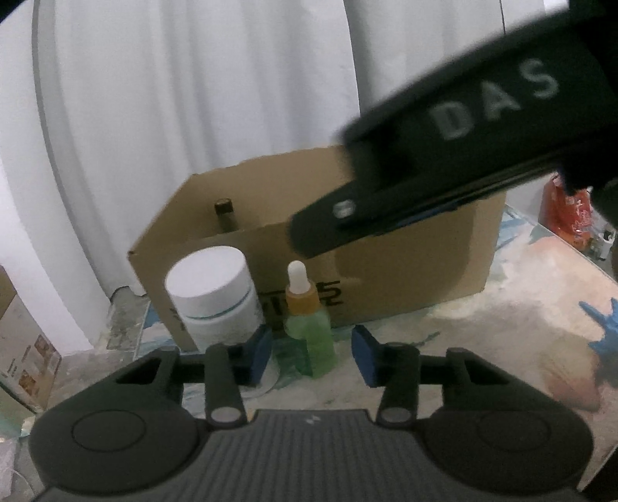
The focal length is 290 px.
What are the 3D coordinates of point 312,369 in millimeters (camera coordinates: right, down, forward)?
(2, 77, 192)

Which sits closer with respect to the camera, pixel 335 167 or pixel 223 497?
pixel 223 497

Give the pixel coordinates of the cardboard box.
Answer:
[406,286]

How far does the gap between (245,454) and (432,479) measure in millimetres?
38

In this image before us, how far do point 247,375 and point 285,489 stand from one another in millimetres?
55

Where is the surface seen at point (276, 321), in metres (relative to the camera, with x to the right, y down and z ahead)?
(-0.027, 0.051, 0.234)

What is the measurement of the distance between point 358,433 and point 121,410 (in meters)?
0.055

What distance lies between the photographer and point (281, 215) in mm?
407

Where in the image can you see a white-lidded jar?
(214,299)

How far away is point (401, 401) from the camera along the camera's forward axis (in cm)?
6.2

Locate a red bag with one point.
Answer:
[568, 220]

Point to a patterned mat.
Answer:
[541, 309]

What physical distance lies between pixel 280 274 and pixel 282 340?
6.6 centimetres

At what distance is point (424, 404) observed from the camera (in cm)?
16.2

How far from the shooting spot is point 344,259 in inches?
8.03

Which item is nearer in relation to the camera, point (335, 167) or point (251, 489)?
point (251, 489)

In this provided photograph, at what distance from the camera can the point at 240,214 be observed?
392 millimetres

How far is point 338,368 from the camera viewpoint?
0.664ft

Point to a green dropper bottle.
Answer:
(309, 340)

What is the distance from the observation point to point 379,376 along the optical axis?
0.291 feet

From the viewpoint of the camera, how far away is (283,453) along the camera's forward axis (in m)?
0.047
